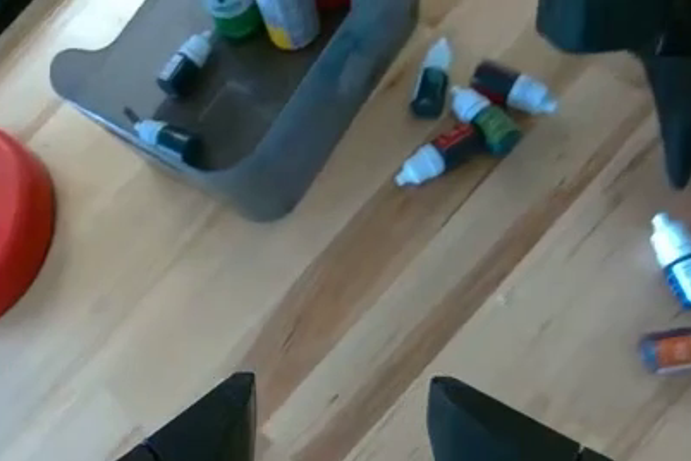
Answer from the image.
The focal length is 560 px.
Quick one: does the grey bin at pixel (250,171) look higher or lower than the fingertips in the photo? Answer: higher
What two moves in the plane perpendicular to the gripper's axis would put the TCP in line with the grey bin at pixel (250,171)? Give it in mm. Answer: left 35, then up 26
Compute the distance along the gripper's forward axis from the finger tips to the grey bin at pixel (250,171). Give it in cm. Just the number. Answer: 17.3
